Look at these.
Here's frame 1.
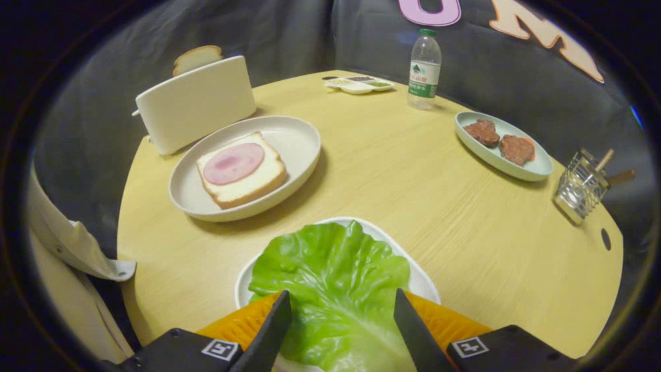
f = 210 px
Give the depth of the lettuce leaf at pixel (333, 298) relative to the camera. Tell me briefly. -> Close to 0.131 m.
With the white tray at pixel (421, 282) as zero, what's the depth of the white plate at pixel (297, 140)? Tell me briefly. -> Around 0.157 m deeper.
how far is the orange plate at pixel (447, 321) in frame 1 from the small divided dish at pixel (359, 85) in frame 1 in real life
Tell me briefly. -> About 0.576 m.
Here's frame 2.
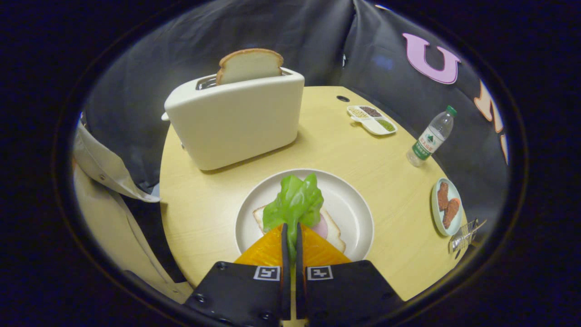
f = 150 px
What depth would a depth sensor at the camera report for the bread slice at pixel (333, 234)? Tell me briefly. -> The depth is 0.188 m.
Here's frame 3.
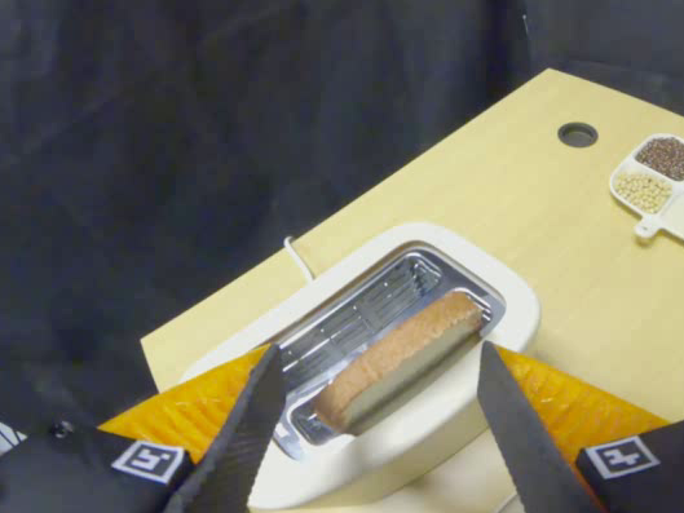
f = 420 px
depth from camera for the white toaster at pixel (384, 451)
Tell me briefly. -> I'd estimate 0.170 m.
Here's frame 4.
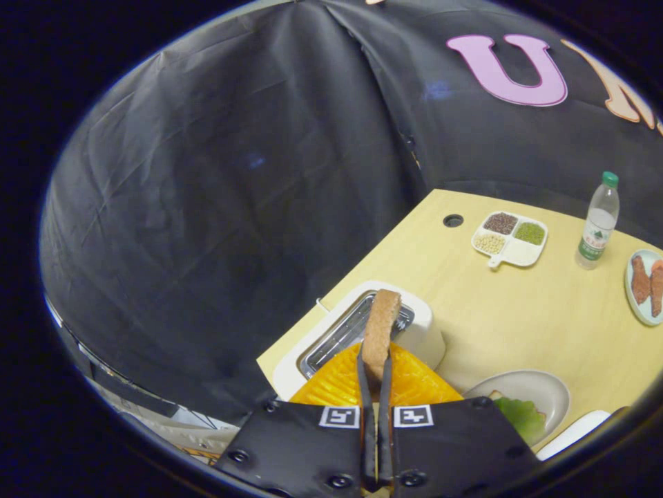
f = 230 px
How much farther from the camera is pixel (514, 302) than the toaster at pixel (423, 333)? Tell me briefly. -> 0.091 m more distance.
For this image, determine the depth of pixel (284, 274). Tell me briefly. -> That's 0.772 m.
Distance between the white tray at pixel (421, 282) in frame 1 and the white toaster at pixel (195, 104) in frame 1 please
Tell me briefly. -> Somewhere around 0.440 m.
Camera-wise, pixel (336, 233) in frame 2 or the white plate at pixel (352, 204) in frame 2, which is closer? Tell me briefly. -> Pixel (336, 233) in frame 2, it seems.
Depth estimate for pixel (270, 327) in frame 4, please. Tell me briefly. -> Approximately 0.814 m.
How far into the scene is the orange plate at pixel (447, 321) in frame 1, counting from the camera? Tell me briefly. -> It's 0.079 m away.
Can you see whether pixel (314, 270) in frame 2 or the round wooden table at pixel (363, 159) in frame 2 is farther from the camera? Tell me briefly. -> The round wooden table at pixel (363, 159) in frame 2 is further.
